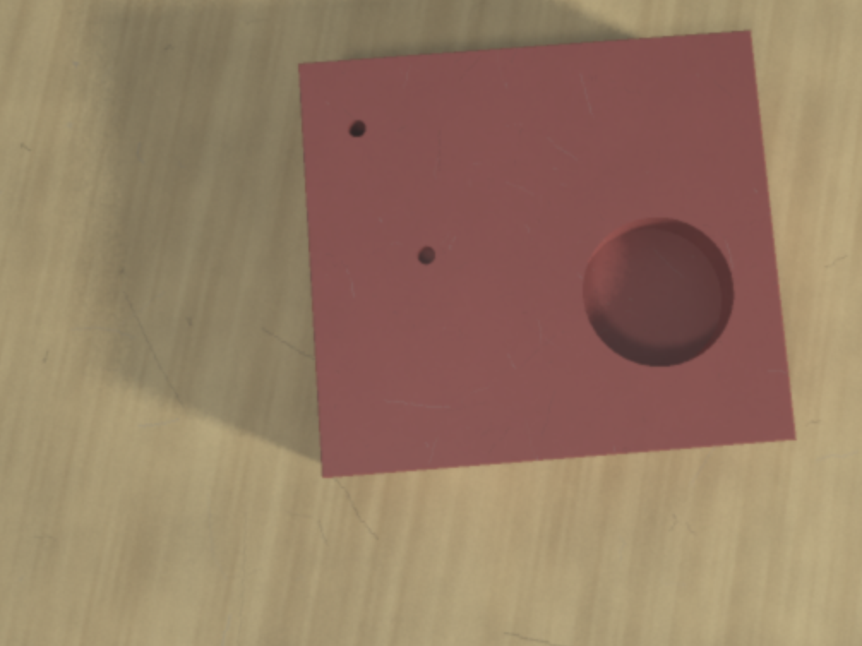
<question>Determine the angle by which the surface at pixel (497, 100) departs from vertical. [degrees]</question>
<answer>Approximately 90 deg</answer>
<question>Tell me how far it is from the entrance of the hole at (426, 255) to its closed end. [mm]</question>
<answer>Approximately 4 millimetres</answer>
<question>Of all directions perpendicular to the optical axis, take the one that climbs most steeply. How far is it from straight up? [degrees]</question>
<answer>Approximately 82 deg</answer>
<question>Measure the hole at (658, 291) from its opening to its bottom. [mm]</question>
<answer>Approximately 15 millimetres</answer>
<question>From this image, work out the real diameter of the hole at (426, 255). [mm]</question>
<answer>Approximately 5 millimetres</answer>
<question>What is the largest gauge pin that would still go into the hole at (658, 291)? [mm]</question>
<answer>Approximately 42 millimetres</answer>
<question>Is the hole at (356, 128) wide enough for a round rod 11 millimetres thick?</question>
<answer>No</answer>
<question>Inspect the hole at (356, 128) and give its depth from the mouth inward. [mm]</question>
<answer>Approximately 9 millimetres</answer>
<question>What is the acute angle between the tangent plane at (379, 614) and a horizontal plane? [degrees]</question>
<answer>Approximately 0 deg</answer>
